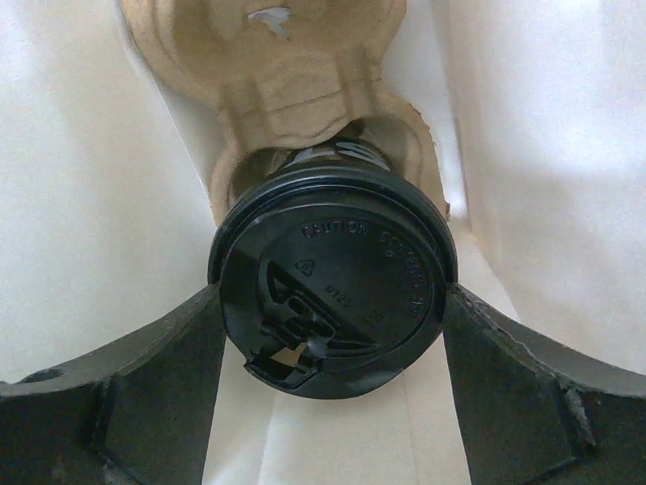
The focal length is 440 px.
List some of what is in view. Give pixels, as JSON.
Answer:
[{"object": "brown moulded-pulp two-hole carrier tray", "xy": [289, 71]}]

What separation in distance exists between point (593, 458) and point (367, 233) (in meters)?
0.088

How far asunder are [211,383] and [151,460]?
0.038 metres

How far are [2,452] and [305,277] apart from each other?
0.099 meters

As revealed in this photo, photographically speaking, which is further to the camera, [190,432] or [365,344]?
[365,344]

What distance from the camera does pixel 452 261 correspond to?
0.469 feet

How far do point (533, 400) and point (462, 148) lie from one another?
0.201 m

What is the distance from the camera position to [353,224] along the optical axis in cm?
13.6

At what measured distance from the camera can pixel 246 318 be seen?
0.504ft

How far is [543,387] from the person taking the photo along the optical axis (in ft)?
0.238

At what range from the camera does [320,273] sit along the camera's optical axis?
0.145m

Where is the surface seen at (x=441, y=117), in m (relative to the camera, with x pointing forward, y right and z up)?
(0.249, 0.069, 0.072)

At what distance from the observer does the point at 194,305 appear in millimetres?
121

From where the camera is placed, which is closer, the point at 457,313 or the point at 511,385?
the point at 511,385

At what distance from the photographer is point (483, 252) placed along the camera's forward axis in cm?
27.3

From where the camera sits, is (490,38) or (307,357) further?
(490,38)

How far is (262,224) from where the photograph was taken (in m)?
0.137

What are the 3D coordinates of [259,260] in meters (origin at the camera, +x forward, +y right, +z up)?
(0.144, -0.020, -0.006)
